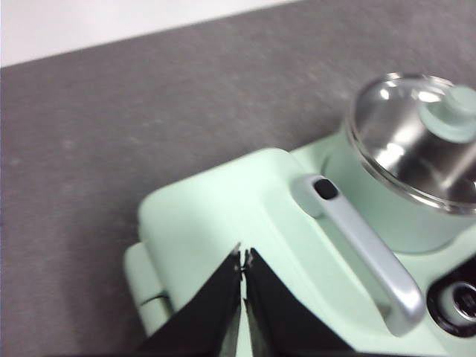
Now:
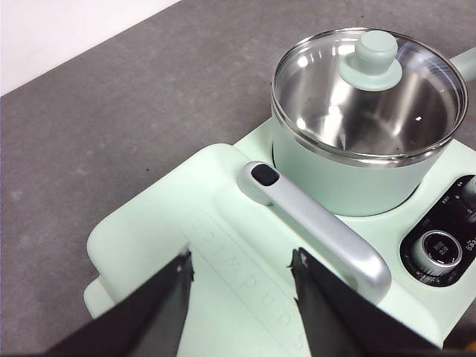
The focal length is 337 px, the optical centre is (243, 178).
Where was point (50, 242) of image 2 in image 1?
[91, 196]
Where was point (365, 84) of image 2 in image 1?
[441, 132]
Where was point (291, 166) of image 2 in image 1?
[347, 186]
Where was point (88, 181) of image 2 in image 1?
[139, 151]
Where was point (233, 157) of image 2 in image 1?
[290, 164]
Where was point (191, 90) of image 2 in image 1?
[252, 93]
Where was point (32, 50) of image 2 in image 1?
[115, 16]
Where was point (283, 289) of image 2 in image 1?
[317, 299]
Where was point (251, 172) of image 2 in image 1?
[313, 184]
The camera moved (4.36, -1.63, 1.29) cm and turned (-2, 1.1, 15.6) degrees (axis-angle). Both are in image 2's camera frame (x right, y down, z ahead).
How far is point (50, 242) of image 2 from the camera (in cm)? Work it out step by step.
Same point in image 1: (91, 196)
Lens distortion: small
Corrected for the turn = (91, 196) rotated by (2, -1.1, -15.6) degrees = (93, 226)
Parallax in x = 93 − 50 = 43 px
Pixels from centre = 93 − 243 = -150 px
Depth = (focal length × move right − pixels from centre × move ahead) ÷ parallax = (337 × 4.36 − (-150) × 1.29) ÷ 43 = (1469.32 − (-193.5)) ÷ 43 = 1662.82 ÷ 43 = 38.7 cm
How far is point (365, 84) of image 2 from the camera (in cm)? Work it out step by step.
Same point in image 1: (441, 132)
Lens distortion: small
Corrected for the turn = (441, 132) rotated by (2, -1.1, -15.6) degrees = (413, 70)
Parallax in x = 413 − 365 = 48 px
Pixels from centre = 413 − 243 = 170 px
Depth = (focal length × move right − pixels from centre × move ahead) ÷ parallax = (337 × 4.36 − 170 × 1.29) ÷ 48 = (1469.32 − 219.3) ÷ 48 = 1250.02 ÷ 48 = 26.0 cm
